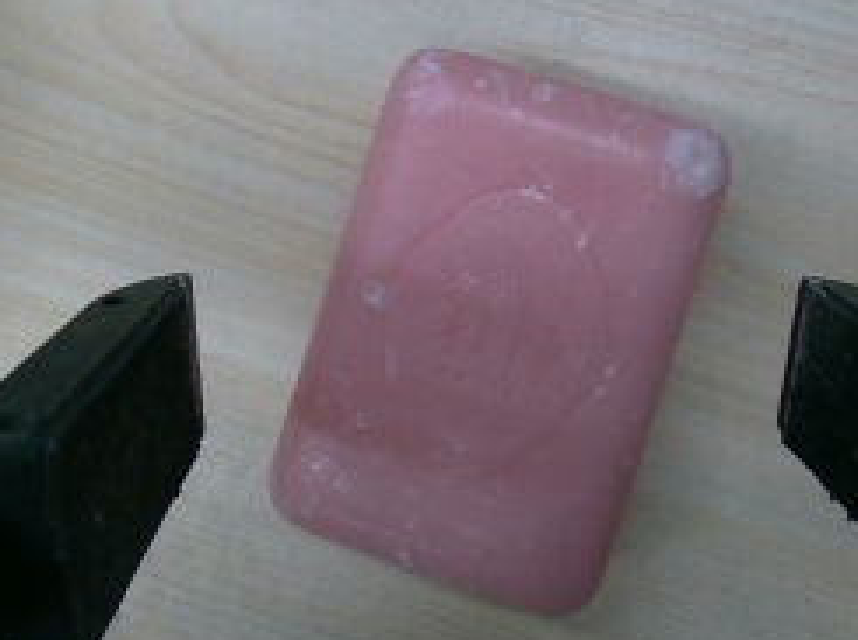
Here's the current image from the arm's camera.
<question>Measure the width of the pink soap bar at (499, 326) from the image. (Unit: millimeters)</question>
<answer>50 millimeters</answer>
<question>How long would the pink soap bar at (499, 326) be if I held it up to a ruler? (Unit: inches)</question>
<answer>3.0 inches</answer>
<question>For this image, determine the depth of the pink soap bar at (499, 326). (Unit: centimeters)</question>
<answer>11.0 centimeters</answer>
